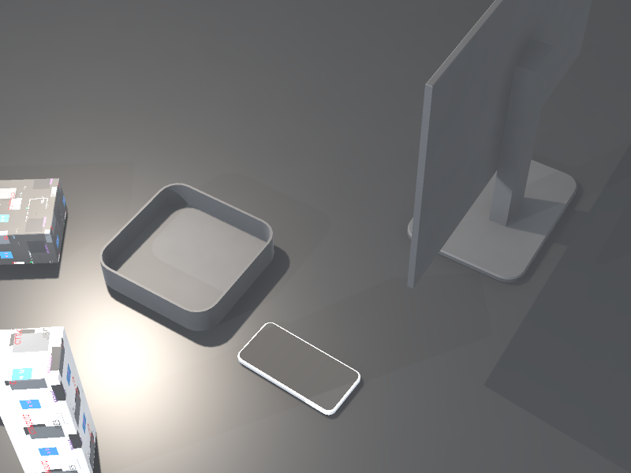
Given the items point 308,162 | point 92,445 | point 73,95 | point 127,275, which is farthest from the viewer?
point 73,95

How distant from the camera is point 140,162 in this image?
155.2 centimetres

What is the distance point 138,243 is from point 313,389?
33.3cm

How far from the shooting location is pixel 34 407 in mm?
1100

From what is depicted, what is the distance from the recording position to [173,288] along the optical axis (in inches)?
54.91

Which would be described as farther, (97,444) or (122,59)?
(122,59)

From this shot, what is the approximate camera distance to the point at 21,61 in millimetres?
1701

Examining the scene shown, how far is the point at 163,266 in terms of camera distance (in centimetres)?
141.9

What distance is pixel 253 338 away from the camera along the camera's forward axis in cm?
133.6

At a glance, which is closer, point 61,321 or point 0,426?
point 0,426

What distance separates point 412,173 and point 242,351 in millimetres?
385

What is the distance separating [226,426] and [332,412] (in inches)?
4.92

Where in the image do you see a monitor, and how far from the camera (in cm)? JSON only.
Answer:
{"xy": [491, 135], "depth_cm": 130.0}

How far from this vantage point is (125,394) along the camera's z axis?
50.92 inches

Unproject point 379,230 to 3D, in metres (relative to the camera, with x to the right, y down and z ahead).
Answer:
(0.087, -0.008, 1.462)

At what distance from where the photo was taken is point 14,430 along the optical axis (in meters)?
1.13

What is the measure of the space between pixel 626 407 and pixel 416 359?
25.5cm

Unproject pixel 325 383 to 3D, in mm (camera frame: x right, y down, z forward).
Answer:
(12, 176, 1292)
